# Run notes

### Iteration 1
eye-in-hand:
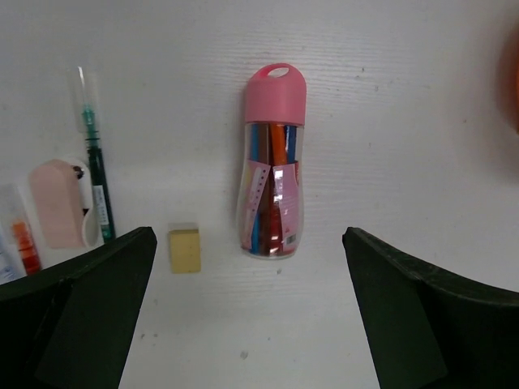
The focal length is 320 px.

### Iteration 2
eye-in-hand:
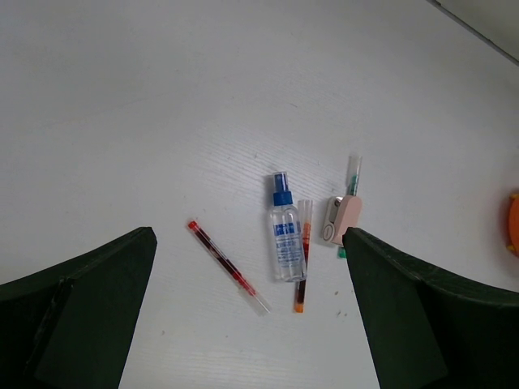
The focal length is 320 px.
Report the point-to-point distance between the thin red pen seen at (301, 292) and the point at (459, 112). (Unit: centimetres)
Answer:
40.3 cm.
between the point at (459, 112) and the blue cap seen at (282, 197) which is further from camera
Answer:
The point at (459, 112).
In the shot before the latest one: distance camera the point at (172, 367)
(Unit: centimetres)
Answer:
27.3 cm.
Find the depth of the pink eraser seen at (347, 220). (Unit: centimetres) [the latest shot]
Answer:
39.0 cm.
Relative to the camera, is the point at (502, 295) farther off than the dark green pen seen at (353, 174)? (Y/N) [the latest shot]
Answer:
N.
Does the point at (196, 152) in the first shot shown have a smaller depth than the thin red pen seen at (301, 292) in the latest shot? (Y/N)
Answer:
Y.
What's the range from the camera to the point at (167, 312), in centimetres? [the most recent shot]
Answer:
34.3 cm.
